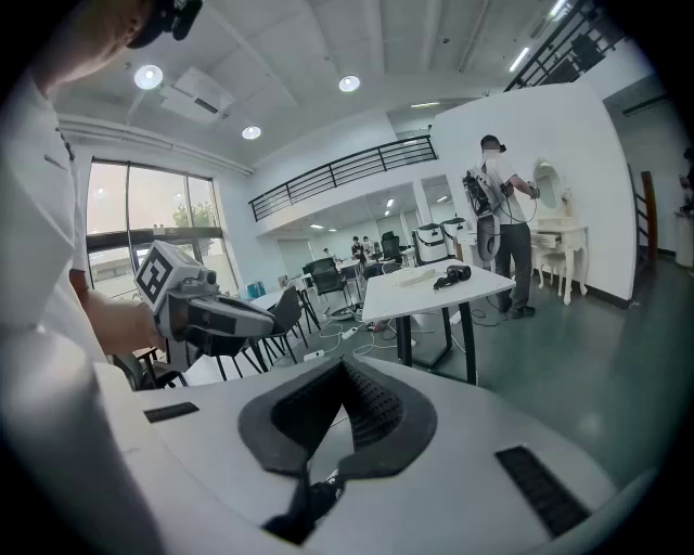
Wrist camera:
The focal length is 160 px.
How far from the camera would you say the spot at column 371, row 140 is in meters? Leave out the unit.
4.11
How far from the camera would you say the spot at column 273, row 255 is in meters? Leave out the unit.
6.07
How far from the camera would you say the spot at column 361, row 353 is in meters? Leave out the unit.
1.57
How far from the camera would you say the spot at column 333, row 172 is in meters? Leave out the unit.
4.52
How far from the camera would you say the spot at column 438, row 133 is in meters? Leave out the unit.
3.09
How far from the camera would you say the spot at column 281, row 189 is in meters? Leave out the unit.
4.95
What's the spatial distance between the spot at column 361, row 353 and the spot at column 313, row 272 in meters? Leave out the unit.
1.62
